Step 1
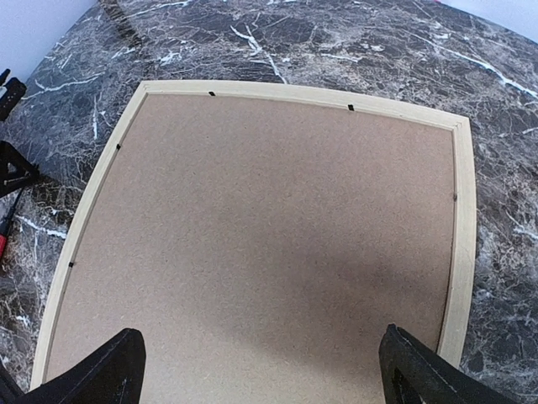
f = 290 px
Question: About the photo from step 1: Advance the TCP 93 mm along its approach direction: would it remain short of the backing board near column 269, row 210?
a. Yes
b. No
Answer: a

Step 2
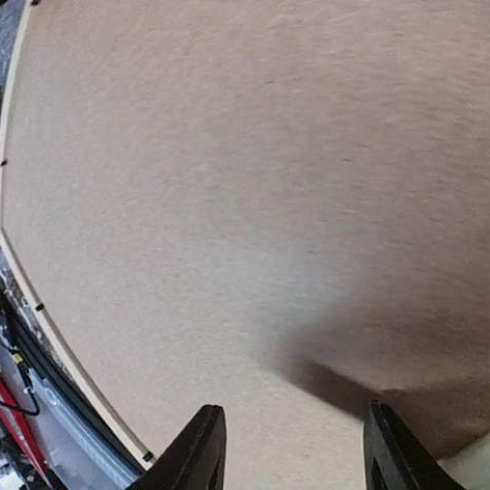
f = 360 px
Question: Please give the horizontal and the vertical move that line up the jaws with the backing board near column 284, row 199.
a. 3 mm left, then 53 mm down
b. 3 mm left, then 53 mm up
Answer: b

